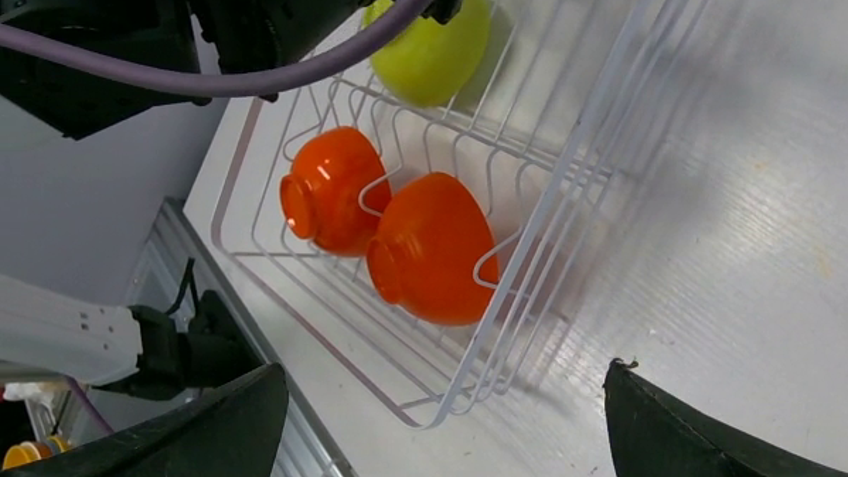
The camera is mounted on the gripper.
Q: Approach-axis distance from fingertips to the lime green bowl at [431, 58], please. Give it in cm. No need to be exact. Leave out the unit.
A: 34
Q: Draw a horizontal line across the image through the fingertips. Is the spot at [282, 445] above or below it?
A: below
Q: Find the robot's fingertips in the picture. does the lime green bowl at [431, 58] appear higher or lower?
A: higher
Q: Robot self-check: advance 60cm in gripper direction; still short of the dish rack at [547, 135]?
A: nope
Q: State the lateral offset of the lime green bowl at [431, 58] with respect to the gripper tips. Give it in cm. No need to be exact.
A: 2 left
